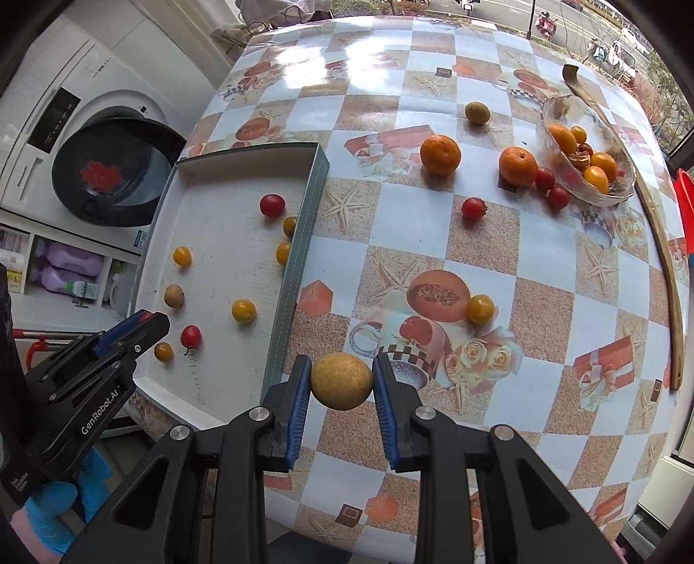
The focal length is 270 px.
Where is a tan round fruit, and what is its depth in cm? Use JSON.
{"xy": [341, 378], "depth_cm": 10.5}
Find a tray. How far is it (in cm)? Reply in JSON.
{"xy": [208, 212], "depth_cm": 28.1}
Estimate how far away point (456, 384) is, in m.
0.20
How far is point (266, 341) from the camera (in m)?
0.24
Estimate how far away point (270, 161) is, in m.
0.26
